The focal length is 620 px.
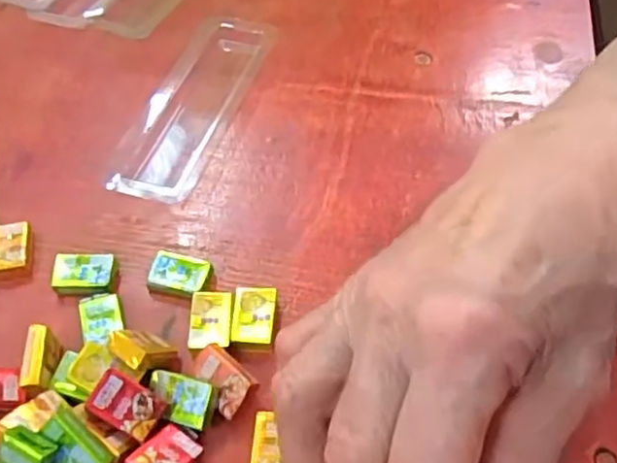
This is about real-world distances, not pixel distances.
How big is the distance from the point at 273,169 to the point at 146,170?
0.214 feet

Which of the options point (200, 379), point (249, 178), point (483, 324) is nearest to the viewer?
point (483, 324)

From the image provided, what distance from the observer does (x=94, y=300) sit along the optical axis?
255mm

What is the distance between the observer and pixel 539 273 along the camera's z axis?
166 millimetres

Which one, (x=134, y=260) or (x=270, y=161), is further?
(x=270, y=161)

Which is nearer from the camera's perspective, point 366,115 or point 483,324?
point 483,324

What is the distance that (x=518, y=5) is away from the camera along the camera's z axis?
38.7cm

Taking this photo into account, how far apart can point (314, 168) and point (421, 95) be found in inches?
3.05

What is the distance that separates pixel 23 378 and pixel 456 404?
0.529ft

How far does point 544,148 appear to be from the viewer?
8.08 inches

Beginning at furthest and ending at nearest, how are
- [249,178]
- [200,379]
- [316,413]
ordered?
[249,178]
[200,379]
[316,413]

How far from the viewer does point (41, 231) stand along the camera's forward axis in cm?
28.5

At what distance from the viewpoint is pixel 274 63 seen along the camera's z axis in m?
0.353

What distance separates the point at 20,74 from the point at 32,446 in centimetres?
23.9

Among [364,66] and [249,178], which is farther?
[364,66]

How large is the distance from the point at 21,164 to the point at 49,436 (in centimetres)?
16.2

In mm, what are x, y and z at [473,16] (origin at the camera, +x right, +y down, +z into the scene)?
(99, -130, 382)

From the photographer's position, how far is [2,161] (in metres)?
0.313

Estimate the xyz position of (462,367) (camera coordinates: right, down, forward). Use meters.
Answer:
(0.038, 0.033, 0.154)

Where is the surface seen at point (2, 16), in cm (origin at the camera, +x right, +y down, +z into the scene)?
(-19.0, -13.4, 37.9)

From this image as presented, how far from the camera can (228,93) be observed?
13.27 inches

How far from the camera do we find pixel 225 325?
247 mm

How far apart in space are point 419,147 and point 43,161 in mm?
192
